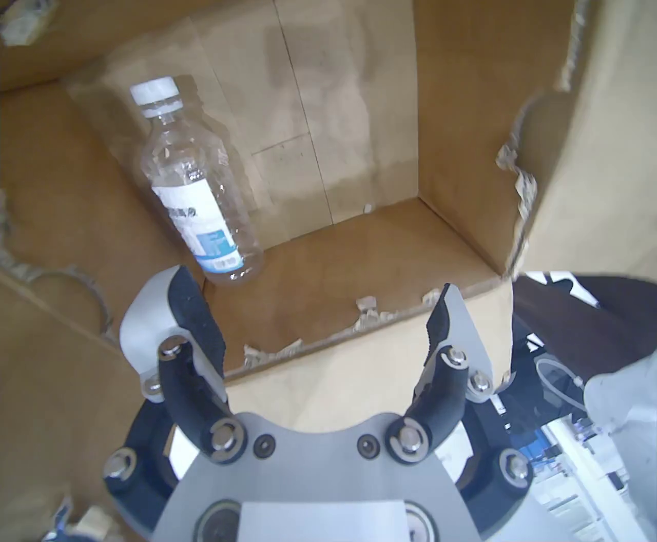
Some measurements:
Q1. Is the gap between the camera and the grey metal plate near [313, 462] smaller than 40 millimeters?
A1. No

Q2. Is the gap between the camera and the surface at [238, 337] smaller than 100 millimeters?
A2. No

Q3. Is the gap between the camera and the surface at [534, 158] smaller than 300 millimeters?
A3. Yes

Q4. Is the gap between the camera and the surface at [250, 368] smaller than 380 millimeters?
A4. Yes

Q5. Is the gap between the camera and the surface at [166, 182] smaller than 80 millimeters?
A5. No

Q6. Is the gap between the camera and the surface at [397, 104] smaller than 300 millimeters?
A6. Yes

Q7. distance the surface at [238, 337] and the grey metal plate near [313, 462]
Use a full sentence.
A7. The grey metal plate near [313, 462] lies at a distance from the surface at [238, 337] of about 196 millimeters.

